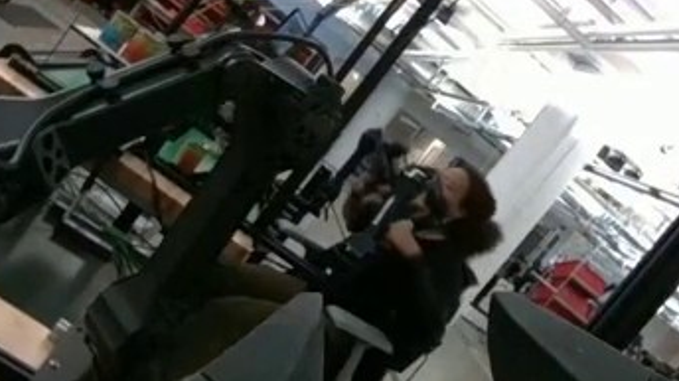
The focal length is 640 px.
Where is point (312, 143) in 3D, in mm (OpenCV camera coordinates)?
(-21, -39, 532)

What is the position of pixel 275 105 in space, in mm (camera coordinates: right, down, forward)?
(-49, -66, 501)

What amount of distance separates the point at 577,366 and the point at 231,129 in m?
0.461

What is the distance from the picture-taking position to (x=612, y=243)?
5188mm

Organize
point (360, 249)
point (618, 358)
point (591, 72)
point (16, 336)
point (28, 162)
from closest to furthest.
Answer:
point (618, 358) < point (28, 162) < point (16, 336) < point (360, 249) < point (591, 72)

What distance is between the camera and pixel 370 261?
1.974m

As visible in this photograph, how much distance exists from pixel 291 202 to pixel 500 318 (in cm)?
190.7

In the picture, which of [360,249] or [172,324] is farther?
[360,249]

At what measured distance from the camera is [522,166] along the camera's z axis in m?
5.040

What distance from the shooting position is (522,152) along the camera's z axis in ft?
16.526

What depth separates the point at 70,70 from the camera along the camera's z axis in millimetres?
1958

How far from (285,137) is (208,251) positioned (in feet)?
0.419

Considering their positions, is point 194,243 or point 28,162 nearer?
point 28,162

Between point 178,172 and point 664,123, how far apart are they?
14.366 ft

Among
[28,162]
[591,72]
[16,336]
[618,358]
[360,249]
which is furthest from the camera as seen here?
[591,72]

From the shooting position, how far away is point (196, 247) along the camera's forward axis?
55.8 cm

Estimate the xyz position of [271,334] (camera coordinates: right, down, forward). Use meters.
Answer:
(-0.009, 0.019, 0.085)

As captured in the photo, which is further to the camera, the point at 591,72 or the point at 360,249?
the point at 591,72

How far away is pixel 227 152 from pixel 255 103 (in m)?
0.063

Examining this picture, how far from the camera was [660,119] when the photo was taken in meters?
4.881

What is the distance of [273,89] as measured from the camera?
493 millimetres

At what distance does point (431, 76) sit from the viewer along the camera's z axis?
5.450m

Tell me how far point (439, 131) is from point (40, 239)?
3511 mm
